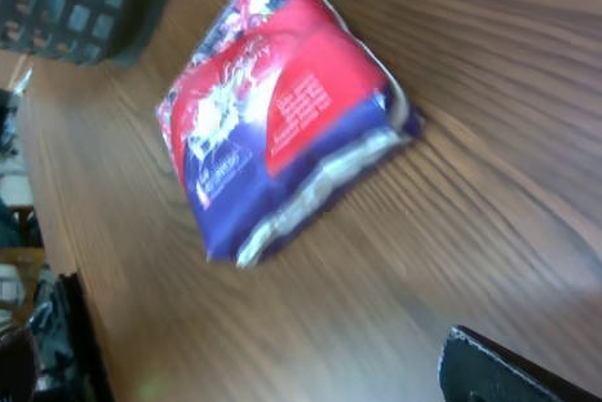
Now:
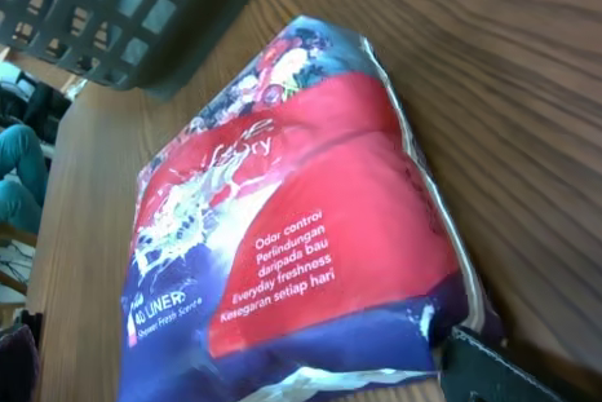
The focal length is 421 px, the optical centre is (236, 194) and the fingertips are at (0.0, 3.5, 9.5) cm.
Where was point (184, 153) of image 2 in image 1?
[198, 79]
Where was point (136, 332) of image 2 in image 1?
[208, 197]
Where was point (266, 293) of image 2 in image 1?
[295, 127]
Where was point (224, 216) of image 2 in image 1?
[251, 100]
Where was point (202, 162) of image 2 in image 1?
[216, 78]
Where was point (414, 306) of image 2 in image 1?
[374, 97]
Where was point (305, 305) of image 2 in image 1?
[320, 120]
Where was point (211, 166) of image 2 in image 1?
[227, 77]
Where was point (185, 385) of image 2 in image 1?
[256, 205]
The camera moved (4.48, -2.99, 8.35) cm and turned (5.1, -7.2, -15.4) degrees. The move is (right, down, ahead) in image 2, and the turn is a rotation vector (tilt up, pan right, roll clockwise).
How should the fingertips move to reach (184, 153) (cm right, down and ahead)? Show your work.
Match in image 1: (198, 79)
Lens distortion: small
Corrected for the turn = (198, 79) rotated by (-5.1, 7.2, 15.4) degrees = (277, 119)
Parallax in x = 277 - 184 = 93 px
Pixels from centre = 277 - 236 = 41 px
Depth = (focal length · move right - pixels from centre · move ahead) / parallax = (421 · 4.48 - 41 · 8.35) / 93 = (1886.08 - 342.35) / 93 = 1543.73 / 93 = 16.6 cm
Right of the camera = (x - centre x) · depth / focal length = (184 - 236) · 16.6 / 421 = -2.1 cm
Down from the camera = (y - centre y) · depth / focal length = (153 - 194) · 16.6 / 421 = -1.6 cm
Offset = (right, down, depth) - fingertips = (-2.1, -1.6, 16.6) - (0.0, 3.5, 9.5) = (-2.1, -5.1, 7.1) cm
Would the fingertips close on that exact spot? no
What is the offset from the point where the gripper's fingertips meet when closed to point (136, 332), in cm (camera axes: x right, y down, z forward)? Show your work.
Match in image 1: (208, 197)
Lens distortion: small
Corrected for the turn = (208, 197) rotated by (-5.1, 7.2, 15.4) degrees = (256, 234)
Parallax in x = 256 - 136 = 120 px
Pixels from centre = 256 - 236 = 20 px
Depth = (focal length · move right - pixels from centre · move ahead) / parallax = (421 · 4.48 - 20 · 8.35) / 120 = (1886.08 - 167) / 120 = 1719.08 / 120 = 14.3 cm
Right of the camera = (x - centre x) · depth / focal length = (136 - 236) · 14.3 / 421 = -3.4 cm
Down from the camera = (y - centre y) · depth / focal length = (332 - 194) · 14.3 / 421 = 4.7 cm
Offset = (right, down, depth) - fingertips = (-3.4, 4.7, 14.3) - (0.0, 3.5, 9.5) = (-3.4, 1.2, 4.8) cm
Would the fingertips close on that exact spot? no
